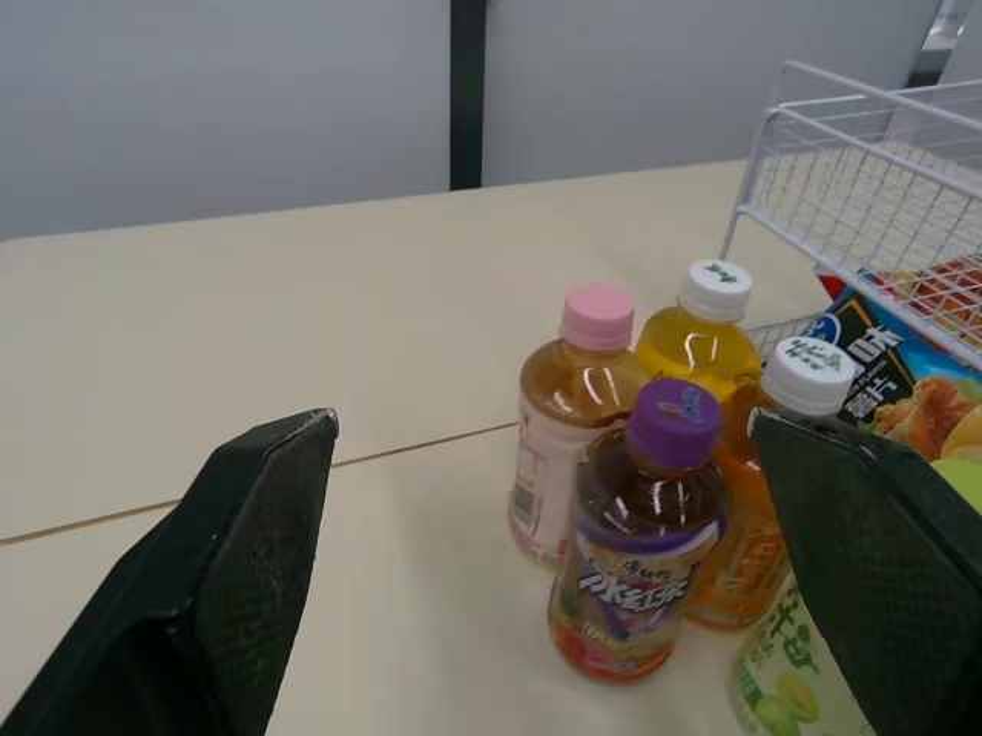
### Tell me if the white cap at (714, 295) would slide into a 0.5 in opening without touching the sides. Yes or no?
No.

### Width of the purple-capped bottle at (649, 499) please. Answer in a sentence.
It measures about 2.0 in.

